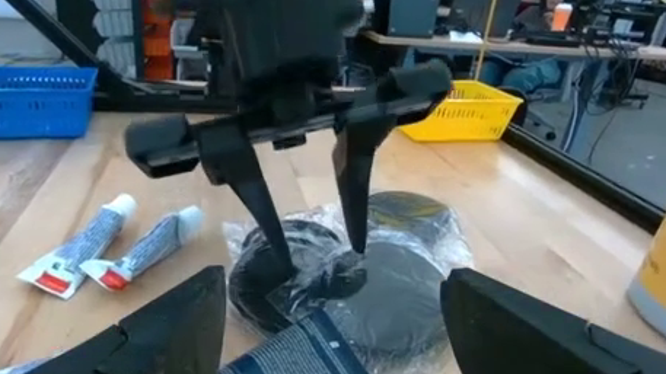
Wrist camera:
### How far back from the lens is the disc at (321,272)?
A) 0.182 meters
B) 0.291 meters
B

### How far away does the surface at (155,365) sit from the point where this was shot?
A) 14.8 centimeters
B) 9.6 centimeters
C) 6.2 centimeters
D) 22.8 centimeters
C

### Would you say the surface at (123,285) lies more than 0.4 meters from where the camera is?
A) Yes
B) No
B

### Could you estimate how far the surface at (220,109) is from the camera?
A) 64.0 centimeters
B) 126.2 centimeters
A

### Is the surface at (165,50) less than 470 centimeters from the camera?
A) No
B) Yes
B

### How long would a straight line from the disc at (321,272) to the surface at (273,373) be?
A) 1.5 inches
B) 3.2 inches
B

